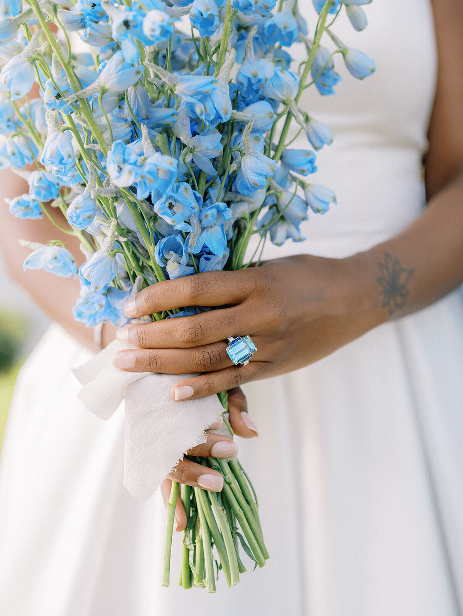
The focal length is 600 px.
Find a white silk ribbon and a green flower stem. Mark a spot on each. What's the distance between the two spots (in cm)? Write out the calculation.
White silk ribbon: at (146, 417), depth ≈ 38.2 cm
Green flower stem: at (241, 517), depth ≈ 40.6 cm
Difference in the image plane ≈ 9.5 cm
Depth difference = 40.6 - 38.2 = 2.4 cm
Total distance = sqrt(difference in the image plane^2 + depth difference^2) = sqrt(9.5^2 + 2.4^2) = 9.8 cm
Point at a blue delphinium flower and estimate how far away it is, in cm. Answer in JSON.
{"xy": [253, 167], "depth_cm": 34.3}
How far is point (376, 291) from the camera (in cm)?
50.4
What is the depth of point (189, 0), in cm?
31.1
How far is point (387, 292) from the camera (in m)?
0.513
